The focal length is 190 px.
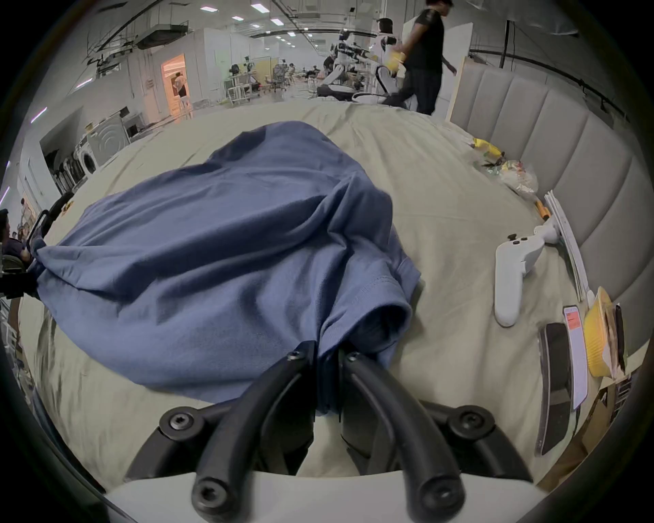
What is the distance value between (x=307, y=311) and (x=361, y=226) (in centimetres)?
7.7

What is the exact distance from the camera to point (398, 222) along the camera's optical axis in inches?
7.58

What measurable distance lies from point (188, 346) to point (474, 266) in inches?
10.36

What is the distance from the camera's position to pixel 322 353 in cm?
9.3

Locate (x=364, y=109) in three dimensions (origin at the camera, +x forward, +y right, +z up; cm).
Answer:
(53.3, 13.0, 53.2)

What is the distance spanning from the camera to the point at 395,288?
0.11 metres

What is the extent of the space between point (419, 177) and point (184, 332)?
0.33m

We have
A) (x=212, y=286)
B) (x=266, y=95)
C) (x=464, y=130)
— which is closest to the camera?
(x=212, y=286)

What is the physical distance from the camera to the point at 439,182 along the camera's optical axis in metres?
0.25

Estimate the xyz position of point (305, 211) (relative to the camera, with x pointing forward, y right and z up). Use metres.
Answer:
(0.154, -0.018, 0.041)

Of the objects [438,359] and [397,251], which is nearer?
[438,359]

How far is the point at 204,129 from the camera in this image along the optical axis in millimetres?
415

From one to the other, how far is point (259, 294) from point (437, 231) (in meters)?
0.19

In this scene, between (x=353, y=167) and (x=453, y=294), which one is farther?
(x=353, y=167)

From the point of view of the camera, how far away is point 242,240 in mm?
145

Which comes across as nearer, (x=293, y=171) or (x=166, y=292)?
(x=166, y=292)

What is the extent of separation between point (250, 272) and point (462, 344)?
7.01 inches

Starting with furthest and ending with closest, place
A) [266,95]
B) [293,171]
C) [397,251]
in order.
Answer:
[266,95] > [293,171] > [397,251]

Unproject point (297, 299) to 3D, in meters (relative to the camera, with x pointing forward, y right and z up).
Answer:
(0.132, -0.021, -0.026)

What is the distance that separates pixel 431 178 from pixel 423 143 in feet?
0.60

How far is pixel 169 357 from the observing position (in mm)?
95

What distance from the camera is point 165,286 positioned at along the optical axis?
12.6 centimetres

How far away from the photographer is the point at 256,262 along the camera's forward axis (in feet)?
0.48
